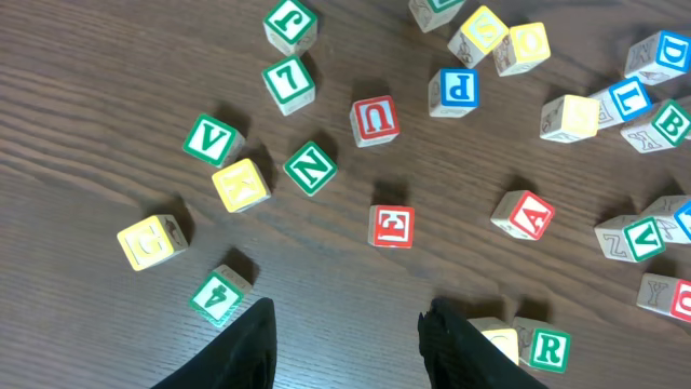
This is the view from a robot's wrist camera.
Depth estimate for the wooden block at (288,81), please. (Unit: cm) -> 25.8
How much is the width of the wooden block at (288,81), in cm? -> 3.1
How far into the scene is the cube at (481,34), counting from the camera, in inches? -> 10.7
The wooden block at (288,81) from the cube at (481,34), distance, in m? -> 0.154
